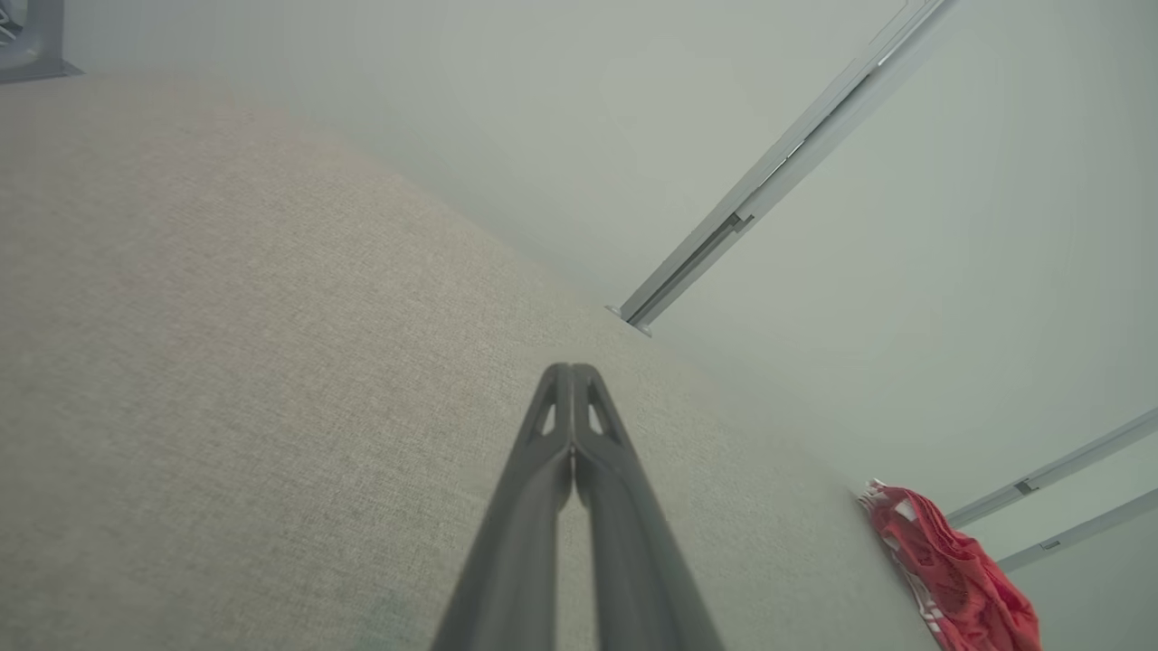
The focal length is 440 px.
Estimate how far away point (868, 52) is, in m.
0.57
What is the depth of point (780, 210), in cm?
69.8
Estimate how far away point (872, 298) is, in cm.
77.3
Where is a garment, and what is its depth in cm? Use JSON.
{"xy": [950, 570], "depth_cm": 41.5}
